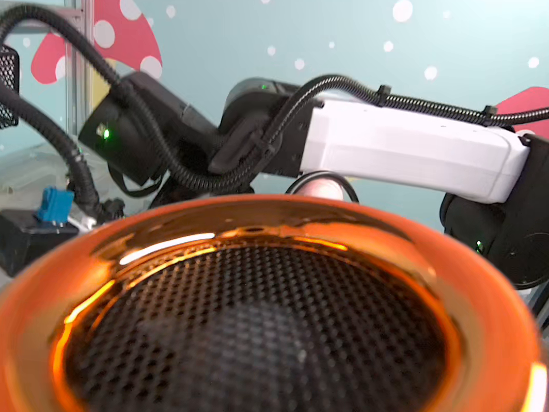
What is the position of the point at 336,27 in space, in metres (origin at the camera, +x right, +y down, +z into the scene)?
(0.107, -0.288, 0.586)

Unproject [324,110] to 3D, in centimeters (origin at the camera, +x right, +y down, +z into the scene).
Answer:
(3.8, -6.9, 26.6)

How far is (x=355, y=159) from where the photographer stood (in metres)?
0.285

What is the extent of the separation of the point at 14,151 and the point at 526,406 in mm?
715

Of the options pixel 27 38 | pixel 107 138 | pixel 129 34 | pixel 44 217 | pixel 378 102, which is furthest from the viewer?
pixel 129 34

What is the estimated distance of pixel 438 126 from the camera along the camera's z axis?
288 mm

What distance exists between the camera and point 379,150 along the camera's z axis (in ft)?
0.935

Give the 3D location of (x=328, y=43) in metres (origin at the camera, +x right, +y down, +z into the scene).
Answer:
(0.094, -0.267, 0.599)

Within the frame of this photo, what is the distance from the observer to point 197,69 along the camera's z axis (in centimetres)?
65.0

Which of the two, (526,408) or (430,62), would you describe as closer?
(526,408)

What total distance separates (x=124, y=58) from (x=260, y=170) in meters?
0.551

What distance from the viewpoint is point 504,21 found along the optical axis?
551 millimetres

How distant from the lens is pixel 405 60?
0.592 metres

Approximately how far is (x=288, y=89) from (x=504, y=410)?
230 millimetres

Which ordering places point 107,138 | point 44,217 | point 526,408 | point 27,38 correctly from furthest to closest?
1. point 27,38
2. point 107,138
3. point 44,217
4. point 526,408

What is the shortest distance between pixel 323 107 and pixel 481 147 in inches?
5.49

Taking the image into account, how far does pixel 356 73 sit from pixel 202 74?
0.287 metres

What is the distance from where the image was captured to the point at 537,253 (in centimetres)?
32.9

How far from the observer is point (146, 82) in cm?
24.8

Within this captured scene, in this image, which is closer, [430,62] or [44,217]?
[44,217]

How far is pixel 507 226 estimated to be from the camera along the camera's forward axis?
12.42 inches

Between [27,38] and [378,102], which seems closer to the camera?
[378,102]

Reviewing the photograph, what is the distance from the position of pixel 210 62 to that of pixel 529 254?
55.6 centimetres
